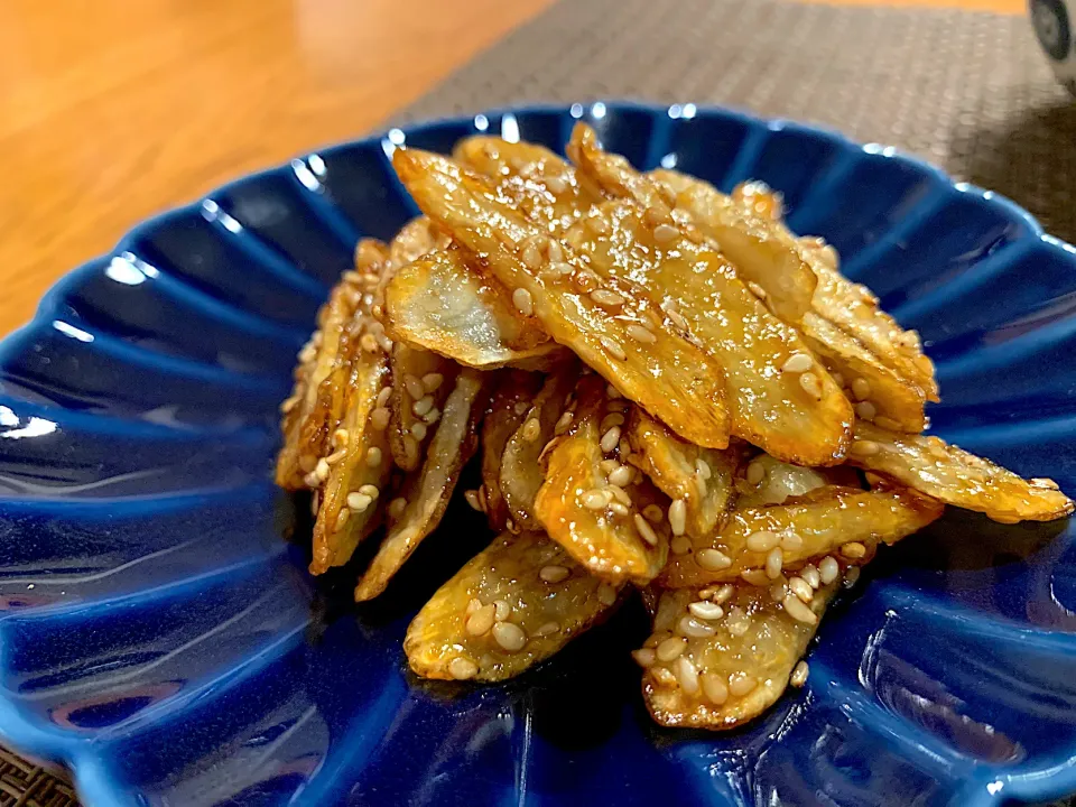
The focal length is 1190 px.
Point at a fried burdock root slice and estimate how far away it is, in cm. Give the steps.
Position in the image: (575, 299)
Endpoints: (398, 149), (727, 429)
Apparent size = sqrt((727 - 398)^2 + (429 - 149)^2) = 432 px
Real size ≈ 4.6 cm
Depth = focal length * real size / apparent size = 1190 * 4.6 / 432 = 12.7 cm
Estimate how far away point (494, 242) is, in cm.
13.3
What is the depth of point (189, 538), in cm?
14.1
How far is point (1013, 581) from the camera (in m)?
0.127
